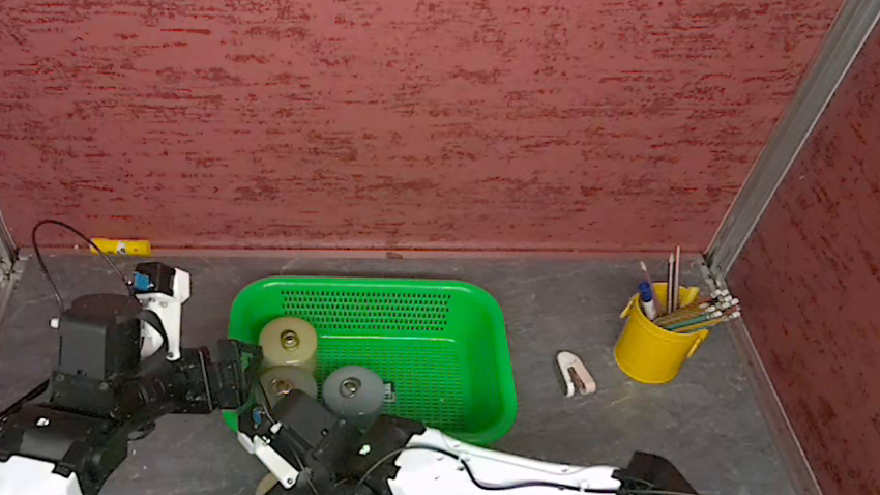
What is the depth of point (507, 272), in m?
1.22
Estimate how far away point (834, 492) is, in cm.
99.9
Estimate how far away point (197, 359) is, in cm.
70.1
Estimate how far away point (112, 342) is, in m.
0.61
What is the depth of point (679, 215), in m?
1.22
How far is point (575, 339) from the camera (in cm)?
114.1
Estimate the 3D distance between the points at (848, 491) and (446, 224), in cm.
66.6
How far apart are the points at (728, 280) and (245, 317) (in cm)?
82.6
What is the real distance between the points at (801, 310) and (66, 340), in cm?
100.7
